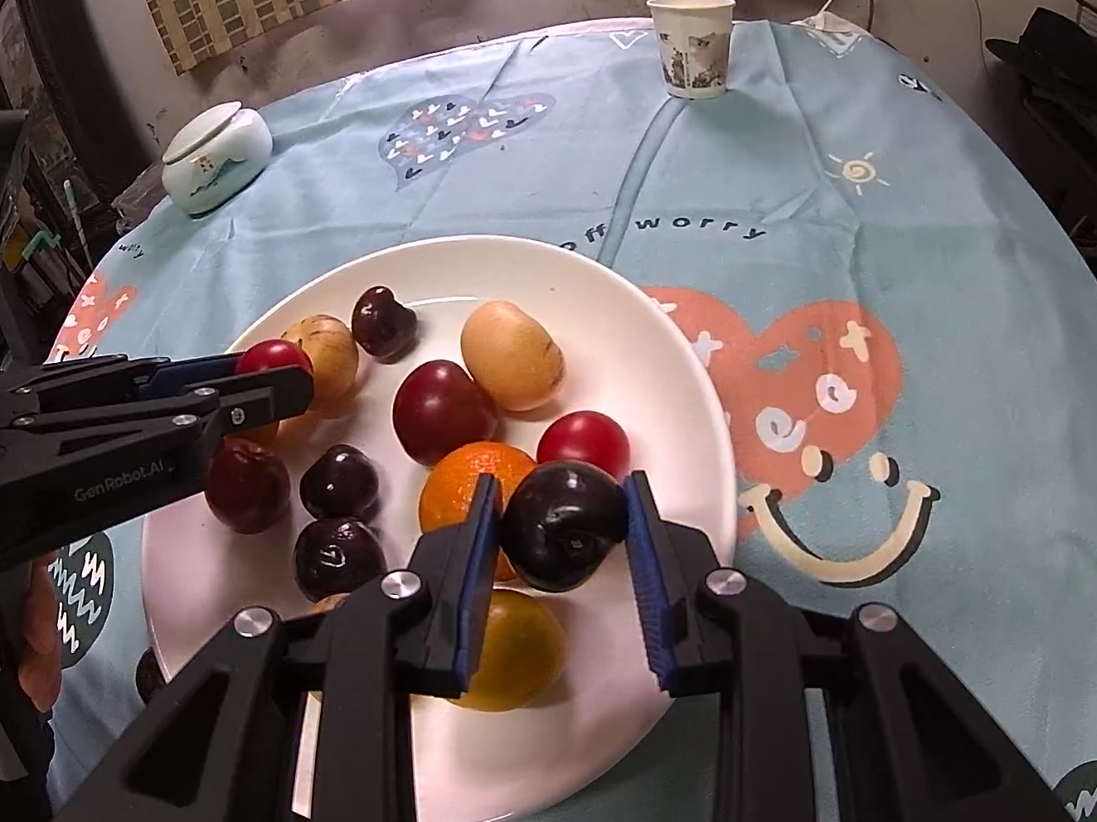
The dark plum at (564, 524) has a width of 1.2 inches.
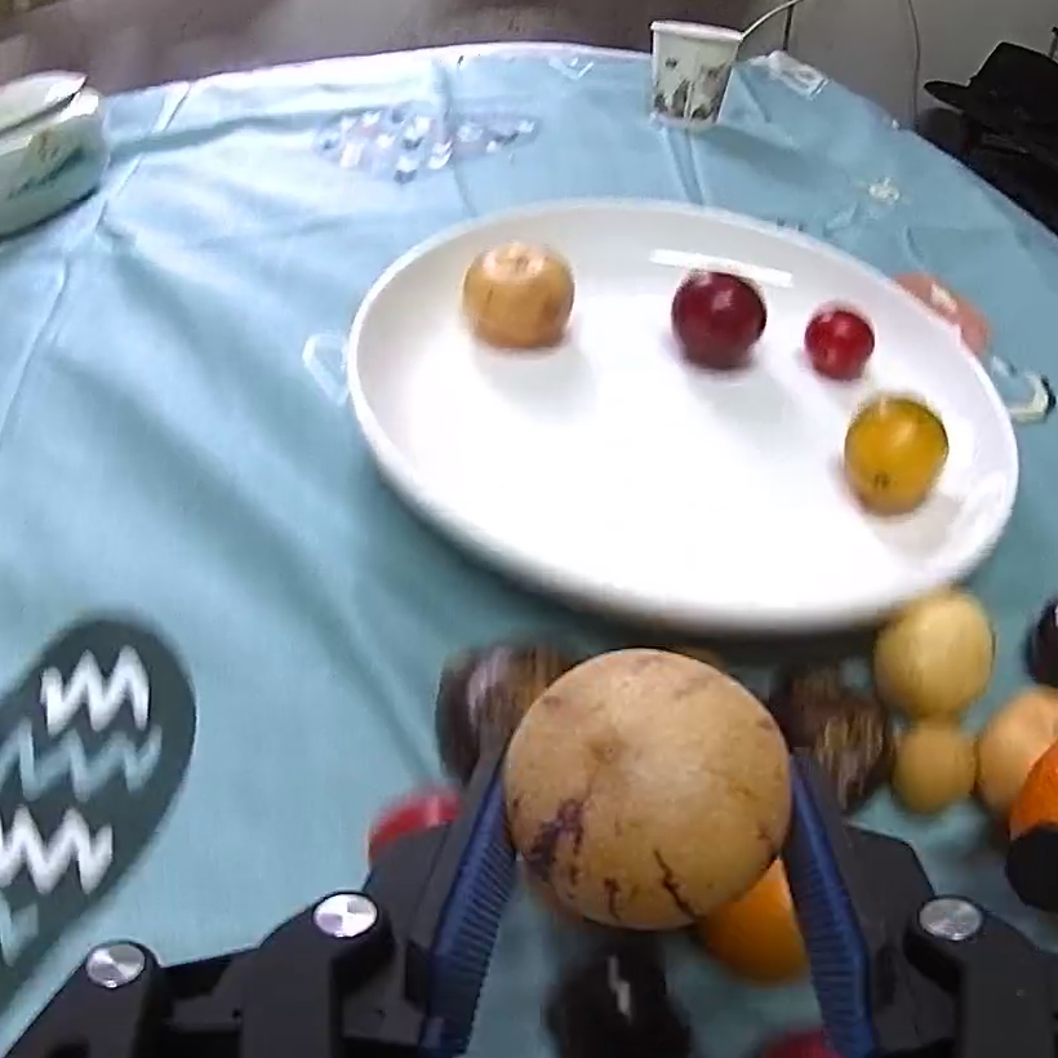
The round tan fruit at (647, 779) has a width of 1.5 inches.
